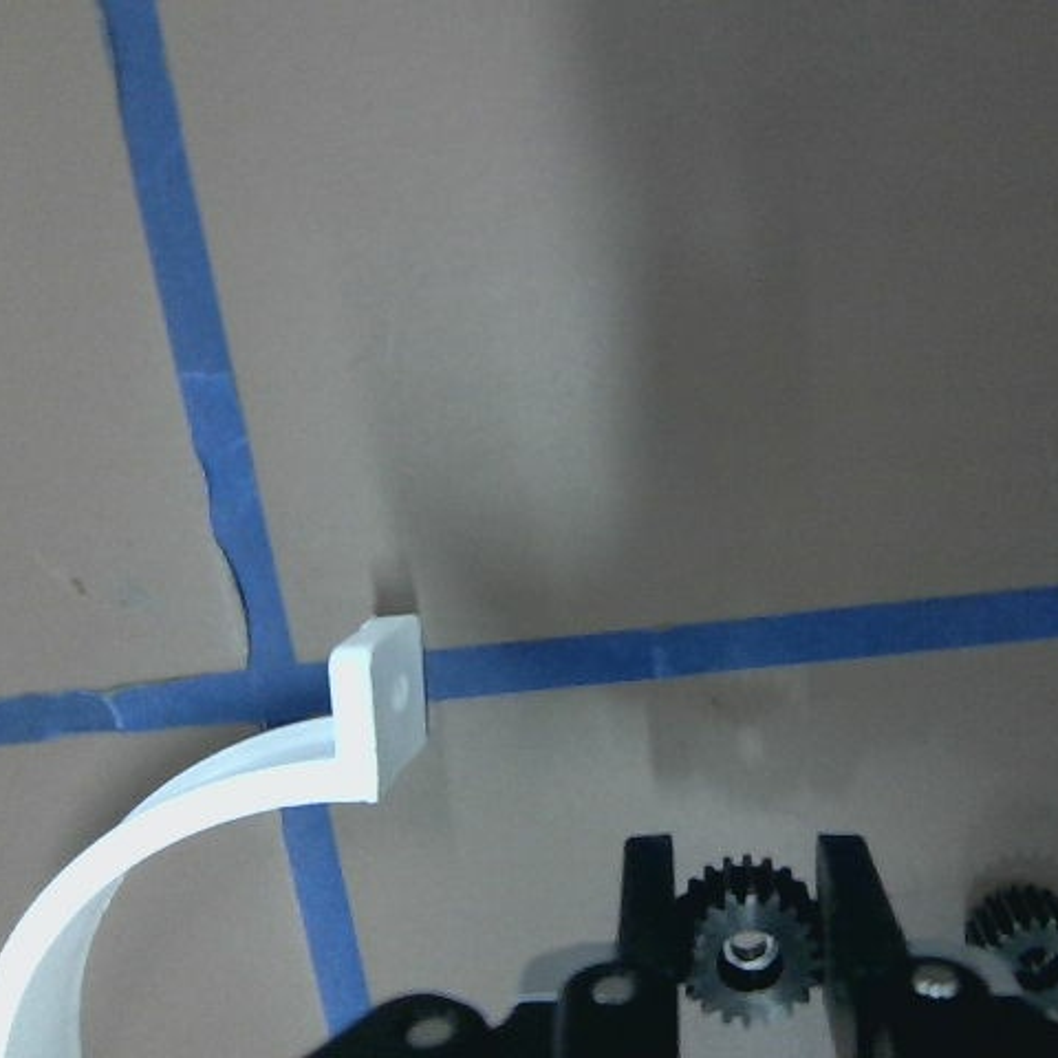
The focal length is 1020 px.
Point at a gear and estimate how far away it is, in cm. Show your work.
Location: (750, 913)
Opposite edges: (694, 944), (815, 934)
Size in the image = √((815 − 694)² + (944 − 934)²) = 121 px
Real size ≈ 1.6 cm
Distance = focal length × real size ÷ size in the image = 1020 × 1.6 ÷ 121 = 13.5 cm
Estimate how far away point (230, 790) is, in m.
0.166
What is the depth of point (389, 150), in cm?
16.6
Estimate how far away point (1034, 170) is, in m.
0.164
